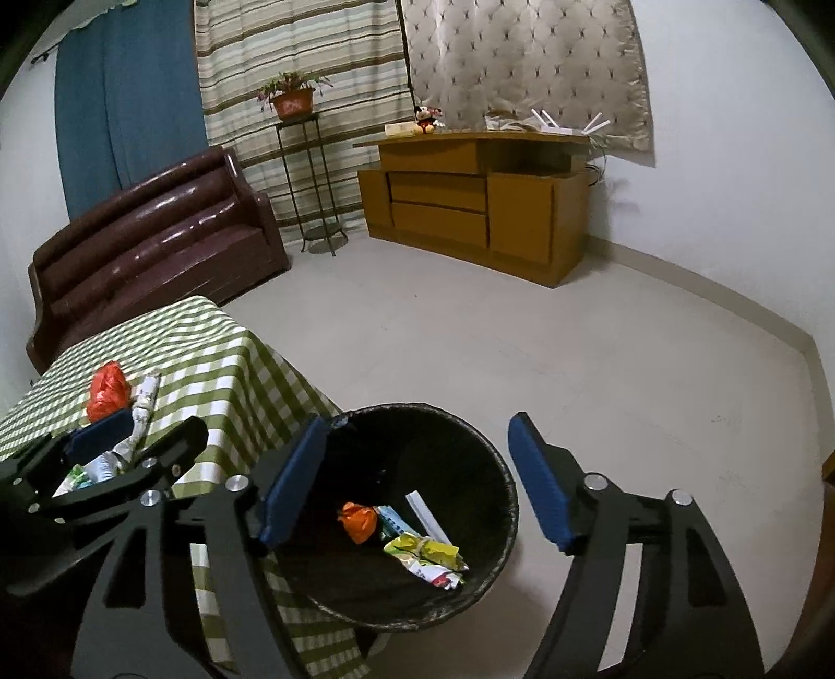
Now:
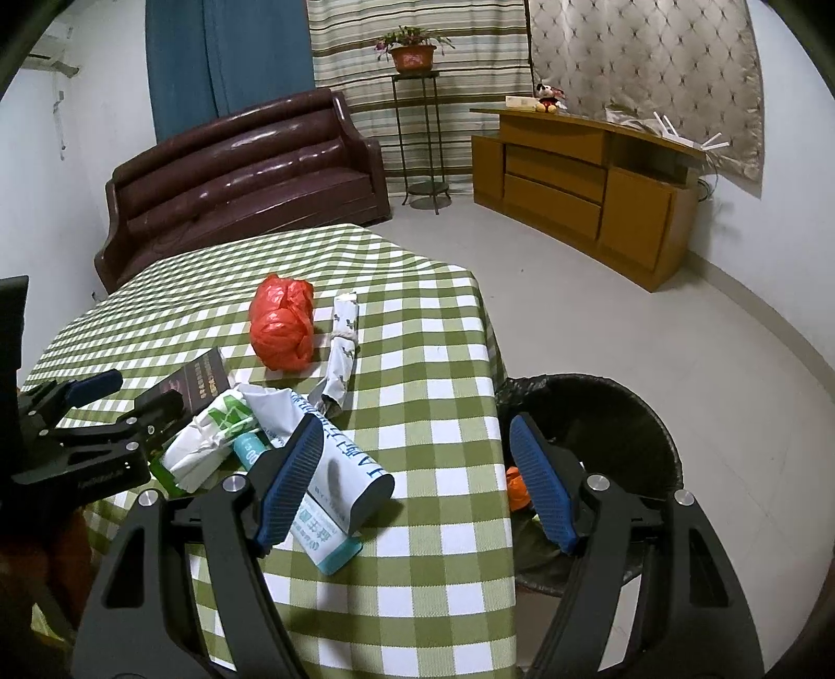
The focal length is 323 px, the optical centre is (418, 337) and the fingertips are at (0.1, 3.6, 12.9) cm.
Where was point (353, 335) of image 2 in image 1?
[148, 404]
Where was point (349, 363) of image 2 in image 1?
[140, 427]
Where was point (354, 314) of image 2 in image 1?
[153, 387]
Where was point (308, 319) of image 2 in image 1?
[119, 397]
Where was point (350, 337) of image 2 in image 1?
[145, 406]
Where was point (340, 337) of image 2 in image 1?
[137, 407]
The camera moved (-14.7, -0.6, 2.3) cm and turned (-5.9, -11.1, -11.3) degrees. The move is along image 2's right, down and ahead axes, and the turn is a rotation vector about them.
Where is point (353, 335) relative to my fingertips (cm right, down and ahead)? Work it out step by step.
Same point in image 1: (148, 404)
Lens distortion: too large to triangulate
Estimated depth ≈ 21.5 cm
Right of the camera = (x - centre x) * depth / focal length = (353 - 418) * 21.5 / 323 = -4.3 cm
Down from the camera = (y - centre y) * depth / focal length = (335 - 337) * 21.5 / 323 = -0.1 cm
Offset = (right, down, depth) - fingertips = (-4.3, -0.1, 21.5) - (0.1, 3.6, 12.9) = (-4.4, -3.7, 8.6) cm
If I closed now, would that point be between the fingertips? no
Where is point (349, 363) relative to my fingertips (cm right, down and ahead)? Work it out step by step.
Same point in image 1: (140, 427)
Lens distortion: too large to triangulate
Estimated depth ≈ 19.5 cm
Right of the camera = (x - centre x) * depth / focal length = (349 - 418) * 19.5 / 323 = -4.2 cm
Down from the camera = (y - centre y) * depth / focal length = (363 - 337) * 19.5 / 323 = 1.6 cm
Offset = (right, down, depth) - fingertips = (-4.2, 1.6, 19.5) - (0.1, 3.6, 12.9) = (-4.3, -2.0, 6.6) cm
If I closed now, would that point be between the fingertips? no
